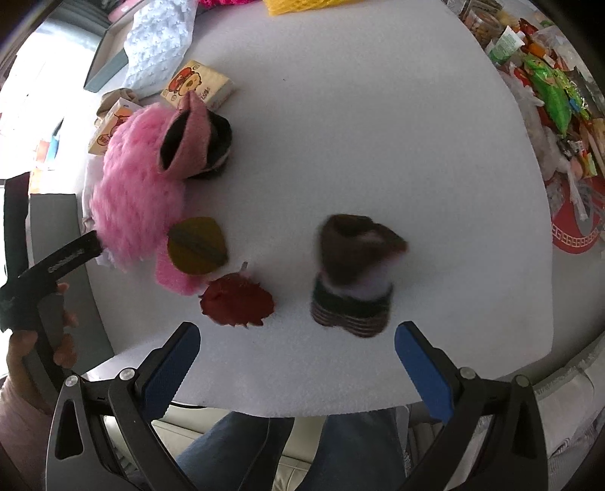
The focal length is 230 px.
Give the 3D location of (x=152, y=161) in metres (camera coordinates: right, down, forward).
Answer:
(-0.116, -0.080, 0.149)

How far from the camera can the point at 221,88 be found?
0.533ft

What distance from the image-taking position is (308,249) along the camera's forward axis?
185 millimetres

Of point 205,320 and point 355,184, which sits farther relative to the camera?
point 205,320

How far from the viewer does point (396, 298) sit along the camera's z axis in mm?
175

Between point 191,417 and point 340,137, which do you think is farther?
point 191,417

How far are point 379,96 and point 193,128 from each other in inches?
6.04

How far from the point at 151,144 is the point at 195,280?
0.130 m

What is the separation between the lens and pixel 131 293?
234 mm

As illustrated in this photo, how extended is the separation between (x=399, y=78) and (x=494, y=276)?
7.80 inches

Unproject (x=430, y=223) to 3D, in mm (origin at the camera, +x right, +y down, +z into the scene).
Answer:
(108, -29, 163)

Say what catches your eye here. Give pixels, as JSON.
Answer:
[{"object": "dark brown sock roll", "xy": [355, 272]}]

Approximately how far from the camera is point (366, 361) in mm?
186

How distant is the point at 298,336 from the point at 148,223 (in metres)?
0.160

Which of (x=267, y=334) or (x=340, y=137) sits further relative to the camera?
(x=267, y=334)

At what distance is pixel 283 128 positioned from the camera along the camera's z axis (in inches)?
6.91

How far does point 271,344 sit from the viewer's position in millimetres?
201

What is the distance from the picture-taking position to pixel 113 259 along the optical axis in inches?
6.52
